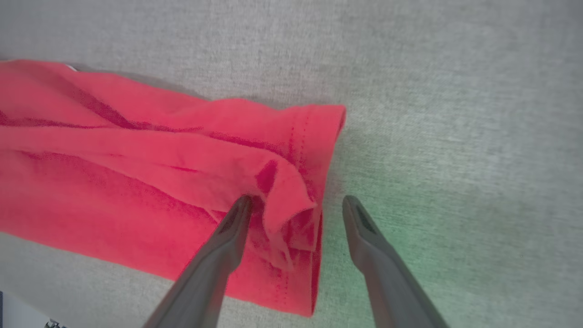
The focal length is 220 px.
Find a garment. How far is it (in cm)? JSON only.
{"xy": [158, 173], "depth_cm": 11.6}
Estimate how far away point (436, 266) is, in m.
0.10
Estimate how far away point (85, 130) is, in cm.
12.1
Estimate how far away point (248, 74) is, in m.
0.12
